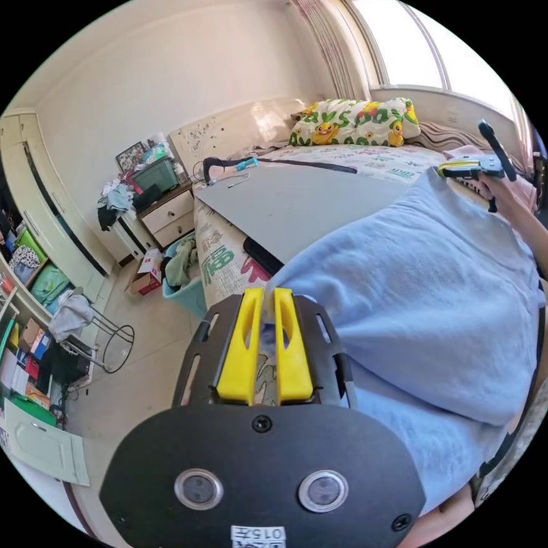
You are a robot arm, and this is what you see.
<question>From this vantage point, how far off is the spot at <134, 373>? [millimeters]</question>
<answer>844 millimeters</answer>
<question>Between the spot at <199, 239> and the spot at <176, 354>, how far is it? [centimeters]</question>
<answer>75.2 centimeters</answer>
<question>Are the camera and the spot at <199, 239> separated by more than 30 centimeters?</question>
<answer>Yes</answer>
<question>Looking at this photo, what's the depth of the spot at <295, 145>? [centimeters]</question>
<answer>159.6 centimeters</answer>
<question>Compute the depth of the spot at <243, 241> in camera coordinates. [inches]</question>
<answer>17.6 inches</answer>
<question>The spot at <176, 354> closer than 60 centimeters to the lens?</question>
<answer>No</answer>
